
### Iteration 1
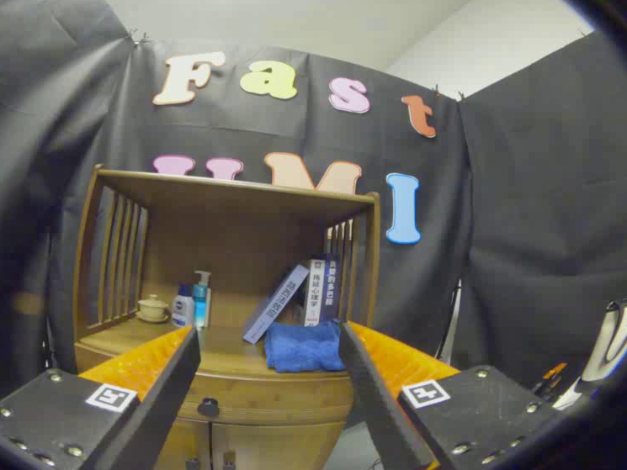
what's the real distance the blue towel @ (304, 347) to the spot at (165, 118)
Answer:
1026mm

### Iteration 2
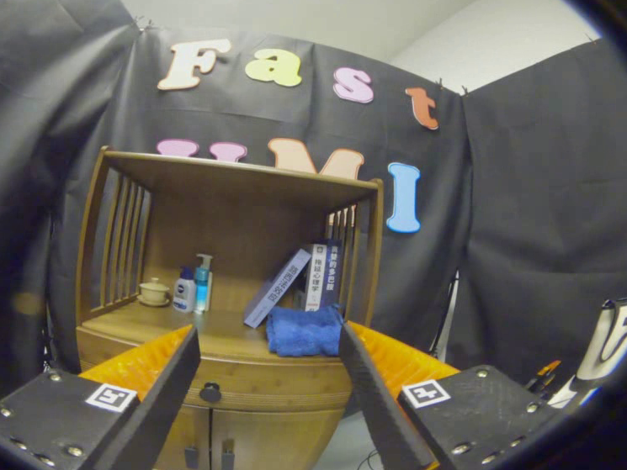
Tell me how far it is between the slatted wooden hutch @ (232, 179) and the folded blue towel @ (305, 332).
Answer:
381mm
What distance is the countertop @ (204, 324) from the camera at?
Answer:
603mm
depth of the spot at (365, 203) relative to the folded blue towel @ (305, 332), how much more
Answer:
170mm
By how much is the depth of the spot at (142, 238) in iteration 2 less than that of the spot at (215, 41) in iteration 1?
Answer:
313mm

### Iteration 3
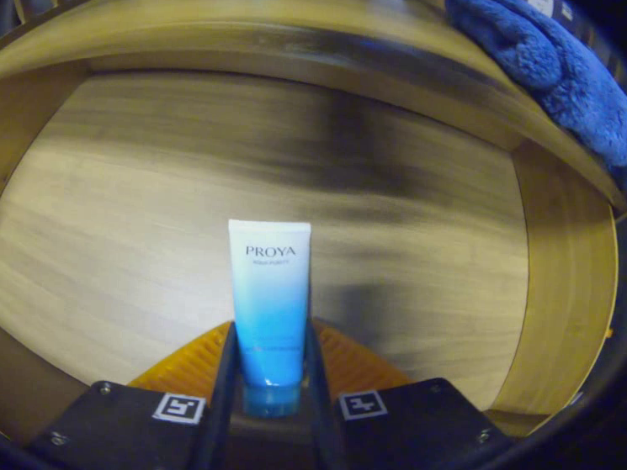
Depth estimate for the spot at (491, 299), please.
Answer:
160mm
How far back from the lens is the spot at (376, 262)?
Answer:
160mm
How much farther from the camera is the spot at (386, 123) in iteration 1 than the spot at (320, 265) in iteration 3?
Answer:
989mm
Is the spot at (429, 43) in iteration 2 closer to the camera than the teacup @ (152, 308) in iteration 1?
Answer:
No

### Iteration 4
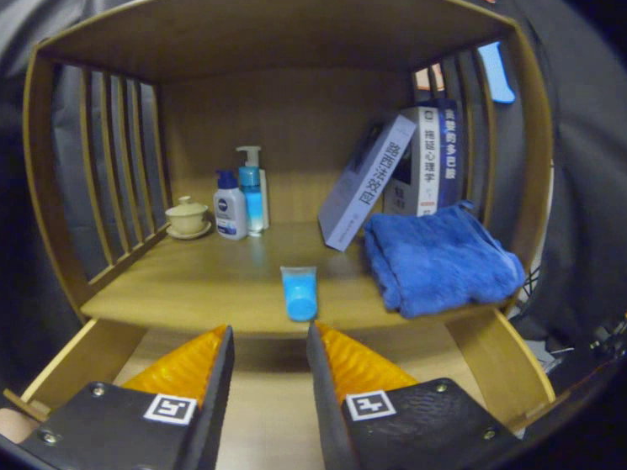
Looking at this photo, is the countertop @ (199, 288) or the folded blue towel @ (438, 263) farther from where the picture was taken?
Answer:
The countertop
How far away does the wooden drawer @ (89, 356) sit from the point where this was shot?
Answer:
226mm
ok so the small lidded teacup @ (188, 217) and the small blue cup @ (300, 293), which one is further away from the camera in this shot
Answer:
The small lidded teacup
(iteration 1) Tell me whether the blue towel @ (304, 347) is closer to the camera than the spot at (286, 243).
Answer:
Yes

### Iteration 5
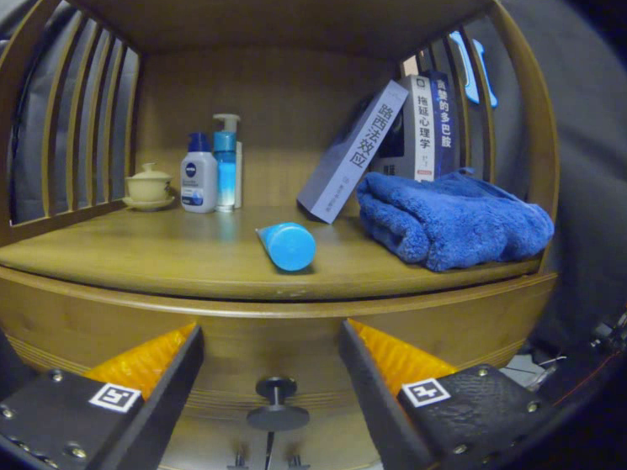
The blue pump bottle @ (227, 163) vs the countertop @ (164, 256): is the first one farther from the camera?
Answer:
Yes
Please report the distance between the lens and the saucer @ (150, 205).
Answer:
380mm
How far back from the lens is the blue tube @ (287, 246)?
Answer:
176mm
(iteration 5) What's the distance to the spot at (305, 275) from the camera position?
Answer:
184mm
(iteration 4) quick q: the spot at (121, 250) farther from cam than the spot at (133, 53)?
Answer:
Yes
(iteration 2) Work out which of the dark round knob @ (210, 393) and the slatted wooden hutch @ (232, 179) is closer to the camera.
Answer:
The dark round knob
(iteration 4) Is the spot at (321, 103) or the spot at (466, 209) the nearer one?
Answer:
The spot at (466, 209)
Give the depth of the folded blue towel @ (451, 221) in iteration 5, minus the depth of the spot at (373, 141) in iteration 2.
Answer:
-882mm
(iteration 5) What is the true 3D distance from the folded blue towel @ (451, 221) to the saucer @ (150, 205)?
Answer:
411mm
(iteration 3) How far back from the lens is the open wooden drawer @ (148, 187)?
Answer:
152mm
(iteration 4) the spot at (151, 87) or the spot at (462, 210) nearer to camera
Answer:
The spot at (462, 210)
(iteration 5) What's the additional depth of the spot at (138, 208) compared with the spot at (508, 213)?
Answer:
210mm
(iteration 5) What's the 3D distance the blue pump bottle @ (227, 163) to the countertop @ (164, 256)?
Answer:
264mm
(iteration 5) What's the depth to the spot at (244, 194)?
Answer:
499mm
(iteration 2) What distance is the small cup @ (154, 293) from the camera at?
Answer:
634mm
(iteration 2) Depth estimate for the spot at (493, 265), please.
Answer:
988mm
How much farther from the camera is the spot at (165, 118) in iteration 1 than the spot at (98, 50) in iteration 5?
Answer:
643mm
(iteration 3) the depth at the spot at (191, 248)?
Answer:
145mm
